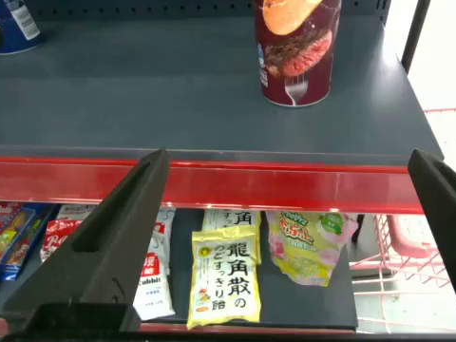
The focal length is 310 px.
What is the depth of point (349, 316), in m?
0.542
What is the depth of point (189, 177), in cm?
23.8
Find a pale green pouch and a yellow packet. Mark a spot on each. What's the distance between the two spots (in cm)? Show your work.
Pale green pouch: pixel (307, 248), depth ≈ 51.1 cm
Yellow packet: pixel (226, 275), depth ≈ 57.1 cm
Offset across the image ≈ 15.4 cm
Depth offset = 57.1 - 51.1 = 6.0 cm
Straight-line distance = √(offset across the image² + depth offset²) = √(15.4² + 6.0²) = 16.5 cm
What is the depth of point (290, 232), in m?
0.516
